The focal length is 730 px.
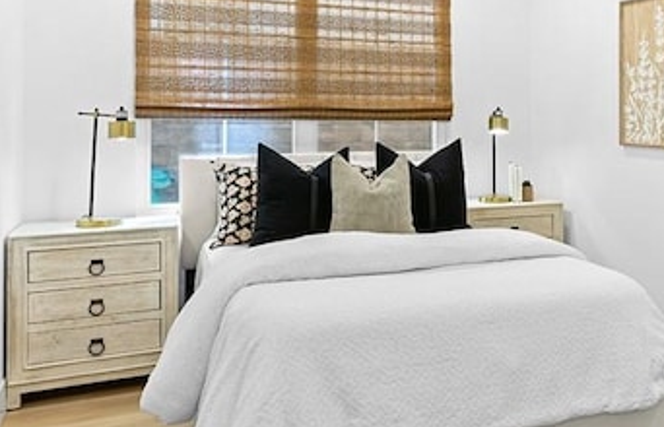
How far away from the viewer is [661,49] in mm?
3450

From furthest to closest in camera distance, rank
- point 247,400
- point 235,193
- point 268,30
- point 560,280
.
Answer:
point 268,30, point 235,193, point 560,280, point 247,400

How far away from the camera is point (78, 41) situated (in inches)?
156

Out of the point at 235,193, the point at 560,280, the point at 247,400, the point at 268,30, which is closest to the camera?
the point at 247,400

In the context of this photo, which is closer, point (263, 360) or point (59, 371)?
point (263, 360)

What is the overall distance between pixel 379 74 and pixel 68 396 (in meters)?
2.34

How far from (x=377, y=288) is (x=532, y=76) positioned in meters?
2.83

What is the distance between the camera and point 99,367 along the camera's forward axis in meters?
3.66

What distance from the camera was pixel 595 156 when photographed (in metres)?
4.06

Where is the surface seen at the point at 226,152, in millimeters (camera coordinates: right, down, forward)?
(-586, -354, 4259)

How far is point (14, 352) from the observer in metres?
3.52

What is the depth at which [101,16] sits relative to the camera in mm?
3984

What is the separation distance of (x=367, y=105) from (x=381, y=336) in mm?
2457

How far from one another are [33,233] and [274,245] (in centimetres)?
127

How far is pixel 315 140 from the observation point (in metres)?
4.37

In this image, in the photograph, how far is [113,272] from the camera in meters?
3.65

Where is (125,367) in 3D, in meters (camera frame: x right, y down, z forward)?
(-0.95, 0.71, 3.70)

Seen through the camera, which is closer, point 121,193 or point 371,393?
point 371,393

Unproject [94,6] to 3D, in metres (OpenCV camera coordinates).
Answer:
(-1.23, -1.09, 3.97)

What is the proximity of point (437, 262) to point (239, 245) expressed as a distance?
3.67ft

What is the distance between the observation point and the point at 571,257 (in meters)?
2.78

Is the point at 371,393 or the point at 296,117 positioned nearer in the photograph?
the point at 371,393

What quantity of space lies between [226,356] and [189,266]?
70.9 inches
